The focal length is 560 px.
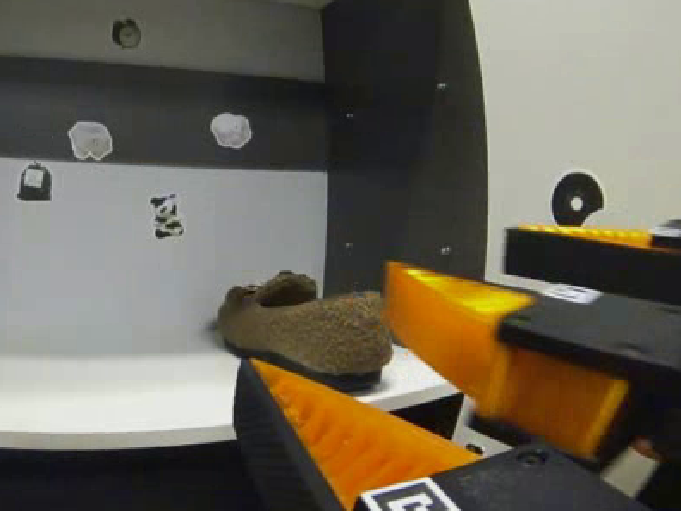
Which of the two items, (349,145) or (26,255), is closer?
(26,255)

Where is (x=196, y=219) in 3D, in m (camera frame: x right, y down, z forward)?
(-0.151, -0.043, 0.563)

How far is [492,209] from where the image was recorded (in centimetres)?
42.2

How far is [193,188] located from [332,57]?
23.9 cm

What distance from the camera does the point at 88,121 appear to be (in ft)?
1.59

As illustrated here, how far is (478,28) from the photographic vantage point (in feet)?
1.33

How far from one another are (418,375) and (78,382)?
0.874 ft

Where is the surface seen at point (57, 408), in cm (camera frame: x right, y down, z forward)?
(-17.0, 12.3, 31.8)

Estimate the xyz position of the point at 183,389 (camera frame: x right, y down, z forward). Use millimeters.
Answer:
(-110, 119, 401)

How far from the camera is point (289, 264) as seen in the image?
63.1cm

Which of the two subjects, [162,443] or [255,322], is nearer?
[162,443]

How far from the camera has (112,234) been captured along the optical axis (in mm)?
518

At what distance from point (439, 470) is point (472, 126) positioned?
0.37 m

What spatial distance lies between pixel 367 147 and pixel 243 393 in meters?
0.45

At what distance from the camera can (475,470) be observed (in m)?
0.10

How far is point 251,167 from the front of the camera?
58.7 cm

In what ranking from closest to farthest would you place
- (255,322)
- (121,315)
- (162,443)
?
1. (162,443)
2. (255,322)
3. (121,315)

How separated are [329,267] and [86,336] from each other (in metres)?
0.28

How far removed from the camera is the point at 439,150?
1.558 ft

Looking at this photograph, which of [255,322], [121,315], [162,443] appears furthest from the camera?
[121,315]

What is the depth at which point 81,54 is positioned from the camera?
46.8cm

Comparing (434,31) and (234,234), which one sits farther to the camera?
(234,234)

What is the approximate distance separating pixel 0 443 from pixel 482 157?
0.40 m
